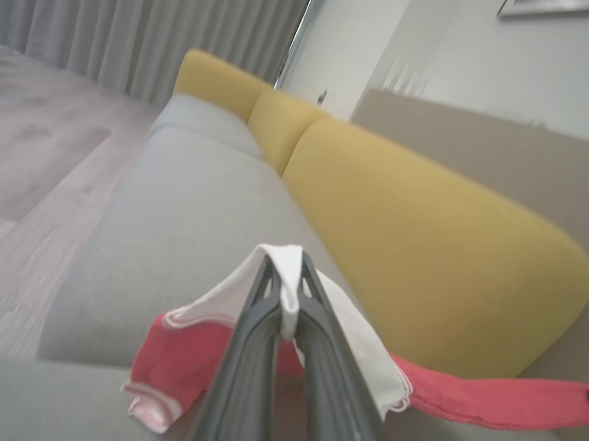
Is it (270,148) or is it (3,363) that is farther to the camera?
(270,148)

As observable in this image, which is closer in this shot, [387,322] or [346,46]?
[387,322]

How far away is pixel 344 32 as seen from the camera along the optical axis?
2112 millimetres

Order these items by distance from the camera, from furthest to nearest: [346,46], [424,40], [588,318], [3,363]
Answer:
[346,46]
[424,40]
[588,318]
[3,363]

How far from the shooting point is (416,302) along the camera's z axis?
0.603 m

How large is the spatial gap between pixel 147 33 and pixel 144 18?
12.9 cm

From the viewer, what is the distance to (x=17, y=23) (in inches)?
97.03

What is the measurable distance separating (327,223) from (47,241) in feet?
2.791

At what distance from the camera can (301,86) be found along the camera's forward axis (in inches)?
101.55

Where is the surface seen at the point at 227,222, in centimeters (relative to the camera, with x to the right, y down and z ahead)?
(-14.7, 0.5, 65.0)

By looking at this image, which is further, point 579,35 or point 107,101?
point 107,101

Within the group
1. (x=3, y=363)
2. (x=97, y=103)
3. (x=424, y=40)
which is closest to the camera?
(x=3, y=363)

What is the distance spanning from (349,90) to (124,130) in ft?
4.903

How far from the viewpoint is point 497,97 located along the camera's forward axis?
1.248 metres

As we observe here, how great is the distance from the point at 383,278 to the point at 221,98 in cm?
220.2

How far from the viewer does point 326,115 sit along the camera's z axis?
1.482 meters

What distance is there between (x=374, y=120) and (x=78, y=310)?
4.780 feet

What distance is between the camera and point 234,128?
1.792 metres

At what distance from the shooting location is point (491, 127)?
939mm

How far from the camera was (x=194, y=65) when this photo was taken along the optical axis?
2.308 m

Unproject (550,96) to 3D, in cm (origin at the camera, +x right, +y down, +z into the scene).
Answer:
(90.0, -43.9, 106.3)

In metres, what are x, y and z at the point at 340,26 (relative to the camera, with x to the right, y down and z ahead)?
(0.328, -1.402, 2.205)

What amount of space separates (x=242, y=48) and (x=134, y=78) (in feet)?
3.688
